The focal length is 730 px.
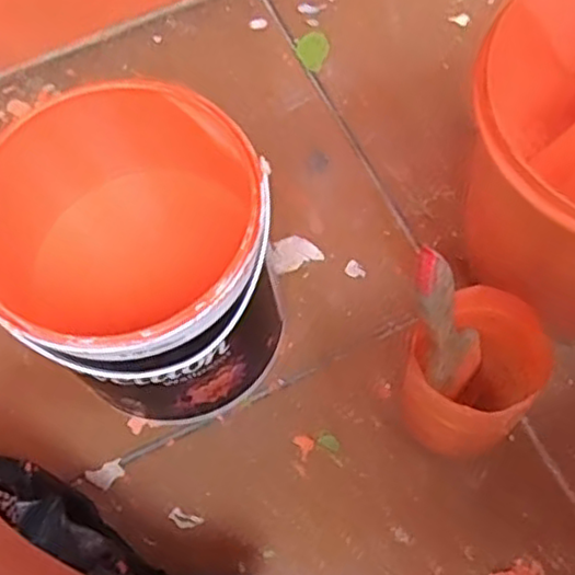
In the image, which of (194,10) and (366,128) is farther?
(194,10)

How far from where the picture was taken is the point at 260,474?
547 millimetres

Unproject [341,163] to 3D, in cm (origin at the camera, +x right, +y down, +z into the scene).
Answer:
(4.8, -10.9, 66.3)

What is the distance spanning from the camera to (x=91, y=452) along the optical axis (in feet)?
1.857

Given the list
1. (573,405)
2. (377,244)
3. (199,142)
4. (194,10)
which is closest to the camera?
(199,142)

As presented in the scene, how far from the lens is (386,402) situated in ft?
1.856

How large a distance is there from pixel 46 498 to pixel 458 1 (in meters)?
0.587

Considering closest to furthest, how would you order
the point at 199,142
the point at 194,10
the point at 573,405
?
the point at 199,142 → the point at 573,405 → the point at 194,10

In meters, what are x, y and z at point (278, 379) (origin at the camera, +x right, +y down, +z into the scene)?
(-0.007, 0.074, 0.581)

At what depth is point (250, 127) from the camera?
0.691 metres

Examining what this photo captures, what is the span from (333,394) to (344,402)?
1.1 cm

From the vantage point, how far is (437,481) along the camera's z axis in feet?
1.757

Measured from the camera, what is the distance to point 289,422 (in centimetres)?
56.4

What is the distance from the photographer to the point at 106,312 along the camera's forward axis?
50.9 cm

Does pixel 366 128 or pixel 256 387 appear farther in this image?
pixel 366 128

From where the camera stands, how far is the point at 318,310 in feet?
1.980

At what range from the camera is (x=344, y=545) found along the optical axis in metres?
0.519

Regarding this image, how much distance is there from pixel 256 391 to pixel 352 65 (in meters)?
0.332

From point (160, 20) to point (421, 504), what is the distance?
1.715 ft

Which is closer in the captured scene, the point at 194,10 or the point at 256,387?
the point at 256,387

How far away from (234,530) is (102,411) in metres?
0.142

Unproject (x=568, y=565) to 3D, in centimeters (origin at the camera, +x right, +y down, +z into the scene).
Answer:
(20.4, 20.1, 50.3)

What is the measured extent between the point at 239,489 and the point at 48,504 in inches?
5.30
